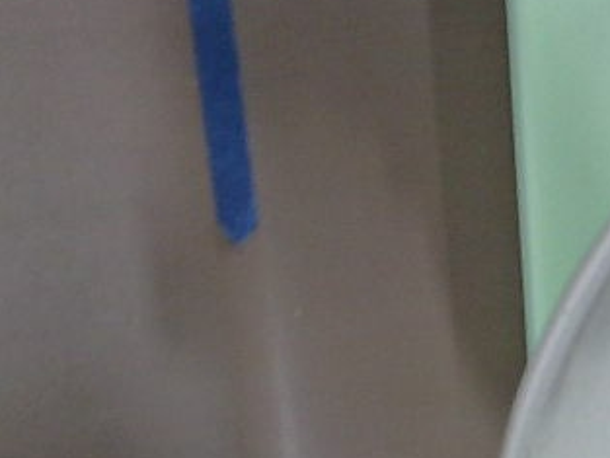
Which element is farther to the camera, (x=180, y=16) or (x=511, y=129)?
(x=511, y=129)

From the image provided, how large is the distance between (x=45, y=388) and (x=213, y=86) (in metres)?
0.09

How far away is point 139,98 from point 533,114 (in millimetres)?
104

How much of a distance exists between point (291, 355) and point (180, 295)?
1.32 inches

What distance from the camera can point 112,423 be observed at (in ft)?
0.79

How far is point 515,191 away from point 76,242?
11.7cm

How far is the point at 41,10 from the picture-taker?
8.79 inches

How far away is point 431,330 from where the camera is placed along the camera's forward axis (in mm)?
253

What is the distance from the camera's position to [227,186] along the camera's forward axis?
237mm

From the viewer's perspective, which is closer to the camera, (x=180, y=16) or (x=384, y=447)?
(x=180, y=16)

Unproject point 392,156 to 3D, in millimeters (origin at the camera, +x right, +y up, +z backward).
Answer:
(23, 19, -244)

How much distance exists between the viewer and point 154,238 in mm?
235

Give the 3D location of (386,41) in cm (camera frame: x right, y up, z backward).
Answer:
(2.1, 4.9, -23.9)

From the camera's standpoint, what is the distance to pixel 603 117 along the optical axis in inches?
9.94

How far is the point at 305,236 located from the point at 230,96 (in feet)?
0.13

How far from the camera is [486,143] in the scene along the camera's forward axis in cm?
24.8

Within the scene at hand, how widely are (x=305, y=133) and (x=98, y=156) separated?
0.05m

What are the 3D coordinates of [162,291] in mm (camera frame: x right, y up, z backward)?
(-36, -16, -237)

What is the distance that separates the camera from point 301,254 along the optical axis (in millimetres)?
243

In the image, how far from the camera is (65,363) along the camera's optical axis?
0.771 ft
